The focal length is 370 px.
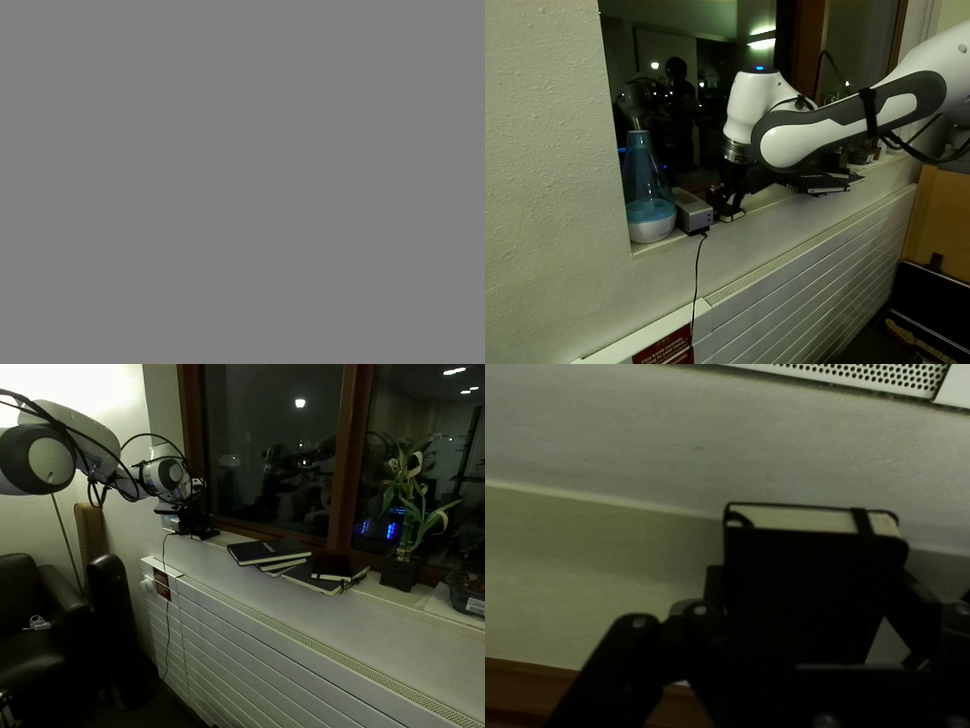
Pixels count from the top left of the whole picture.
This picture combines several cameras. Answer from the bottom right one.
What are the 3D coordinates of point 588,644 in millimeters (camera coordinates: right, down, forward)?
(-83, 59, 225)

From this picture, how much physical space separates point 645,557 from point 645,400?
4.67 inches

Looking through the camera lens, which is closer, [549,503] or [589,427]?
[549,503]

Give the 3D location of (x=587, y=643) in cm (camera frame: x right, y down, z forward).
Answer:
(-8.3, 5.8, 22.4)

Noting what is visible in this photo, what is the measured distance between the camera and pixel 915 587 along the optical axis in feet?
0.455

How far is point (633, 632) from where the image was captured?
0.108m

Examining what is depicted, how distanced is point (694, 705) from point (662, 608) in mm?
87

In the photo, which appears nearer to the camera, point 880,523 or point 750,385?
point 880,523

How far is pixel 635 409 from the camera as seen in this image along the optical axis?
227 mm

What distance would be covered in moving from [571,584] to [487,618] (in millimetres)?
68

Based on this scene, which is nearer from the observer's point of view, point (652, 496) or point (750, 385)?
point (652, 496)

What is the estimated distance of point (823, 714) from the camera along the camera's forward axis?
7.0 cm

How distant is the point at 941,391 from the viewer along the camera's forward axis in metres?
0.279

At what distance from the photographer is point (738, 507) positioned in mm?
150

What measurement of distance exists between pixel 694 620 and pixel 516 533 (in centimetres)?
10.5

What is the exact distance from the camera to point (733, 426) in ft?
0.743

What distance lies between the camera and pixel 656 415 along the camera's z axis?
0.225 meters
